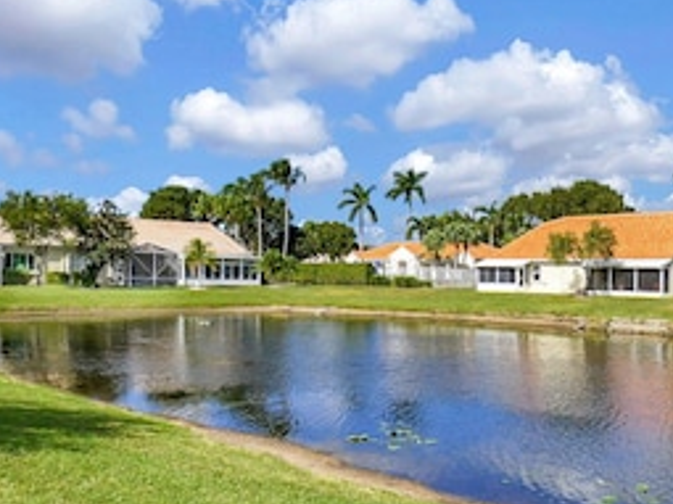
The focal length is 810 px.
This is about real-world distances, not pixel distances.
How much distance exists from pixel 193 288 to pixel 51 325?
21.0 metres

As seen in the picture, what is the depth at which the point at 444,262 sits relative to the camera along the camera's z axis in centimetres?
7778

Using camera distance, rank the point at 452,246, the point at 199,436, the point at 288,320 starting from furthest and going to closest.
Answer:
1. the point at 452,246
2. the point at 288,320
3. the point at 199,436

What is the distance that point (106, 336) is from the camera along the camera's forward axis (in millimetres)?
37232

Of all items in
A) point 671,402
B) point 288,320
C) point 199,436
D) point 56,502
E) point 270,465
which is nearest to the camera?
point 56,502

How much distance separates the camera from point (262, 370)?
87.4ft

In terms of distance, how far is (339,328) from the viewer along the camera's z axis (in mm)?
41592

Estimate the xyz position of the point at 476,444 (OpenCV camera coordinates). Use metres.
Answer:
(2.82, 3.84, 15.88)

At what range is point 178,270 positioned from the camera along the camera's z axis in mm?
72586

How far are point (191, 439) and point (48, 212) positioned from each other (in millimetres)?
52387

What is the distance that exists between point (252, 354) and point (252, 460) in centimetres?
1873

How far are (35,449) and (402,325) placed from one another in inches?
1306

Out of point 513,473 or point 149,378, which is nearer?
point 513,473

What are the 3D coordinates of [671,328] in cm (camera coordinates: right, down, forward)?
(1578, 361, 3615)

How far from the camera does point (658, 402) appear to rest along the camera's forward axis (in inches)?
773

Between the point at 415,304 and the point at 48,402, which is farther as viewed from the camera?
the point at 415,304

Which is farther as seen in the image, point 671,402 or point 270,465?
point 671,402

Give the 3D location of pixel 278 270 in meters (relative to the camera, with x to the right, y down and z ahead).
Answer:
(-4.65, 1.68, 73.44)

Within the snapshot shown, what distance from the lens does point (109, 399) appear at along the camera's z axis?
831 inches

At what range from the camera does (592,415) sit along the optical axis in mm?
18225

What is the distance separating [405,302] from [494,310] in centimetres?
759

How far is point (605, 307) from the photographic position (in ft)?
140

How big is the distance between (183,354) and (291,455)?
17.0 m
